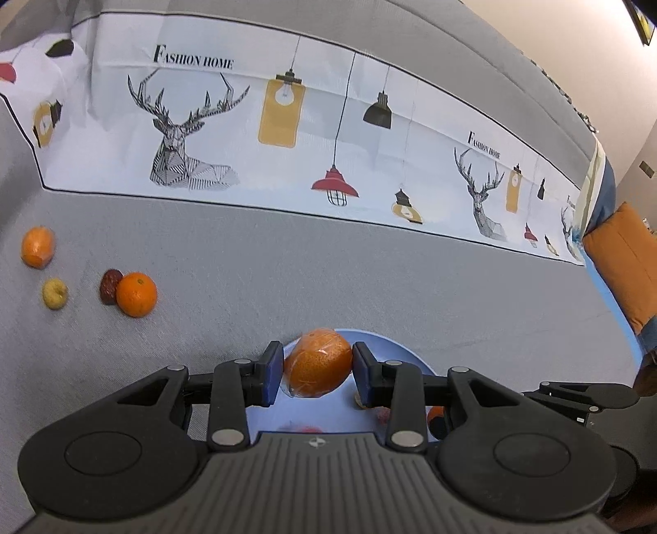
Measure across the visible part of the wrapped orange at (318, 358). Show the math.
Actual span ≈ 3.6 cm
Opposite edges: (316, 397), (320, 328)
Span in pixels = √((320 − 316)² + (397 − 328)²) = 69 px
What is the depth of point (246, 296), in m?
0.290
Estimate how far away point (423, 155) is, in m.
0.534
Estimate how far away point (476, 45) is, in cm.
44.7
